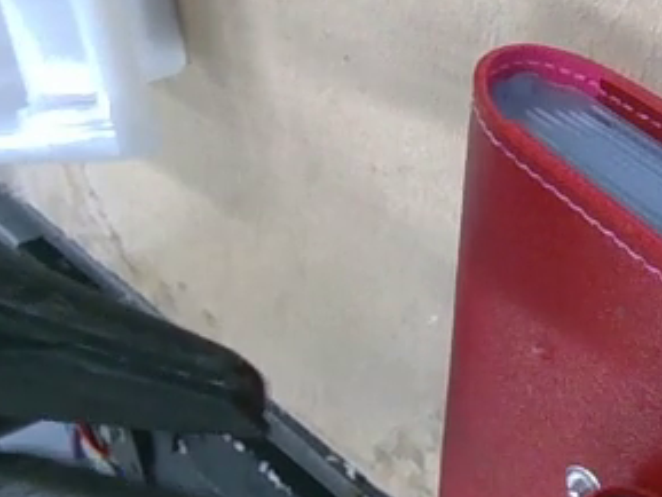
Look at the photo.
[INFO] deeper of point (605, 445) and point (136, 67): point (136, 67)
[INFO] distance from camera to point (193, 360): 6.1 inches
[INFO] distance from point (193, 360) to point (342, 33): 3.8 inches
